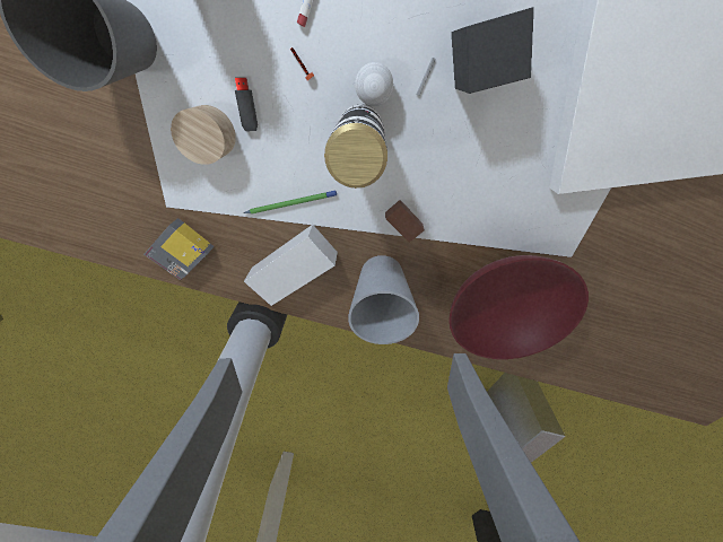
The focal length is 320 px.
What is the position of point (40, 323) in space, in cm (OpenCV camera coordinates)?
(-151.8, 24.8, 149.7)

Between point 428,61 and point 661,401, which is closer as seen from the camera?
point 428,61

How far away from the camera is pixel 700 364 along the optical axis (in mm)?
575

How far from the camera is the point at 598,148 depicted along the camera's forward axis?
35.4cm

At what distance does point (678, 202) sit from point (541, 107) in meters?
0.236

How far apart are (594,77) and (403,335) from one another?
34.6 centimetres

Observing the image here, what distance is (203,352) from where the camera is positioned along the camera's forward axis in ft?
5.169

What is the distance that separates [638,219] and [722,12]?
0.723 feet

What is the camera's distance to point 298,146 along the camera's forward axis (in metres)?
0.386

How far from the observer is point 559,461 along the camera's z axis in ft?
6.708

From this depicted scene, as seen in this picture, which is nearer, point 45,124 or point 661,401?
point 45,124

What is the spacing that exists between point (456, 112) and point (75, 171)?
487 millimetres

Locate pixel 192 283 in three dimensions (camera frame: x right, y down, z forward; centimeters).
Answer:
(-27.2, 2.1, 51.0)

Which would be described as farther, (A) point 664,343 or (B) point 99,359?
(B) point 99,359

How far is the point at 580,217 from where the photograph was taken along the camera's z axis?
426 millimetres

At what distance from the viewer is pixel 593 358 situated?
57.6cm

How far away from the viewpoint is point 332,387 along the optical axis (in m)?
1.698
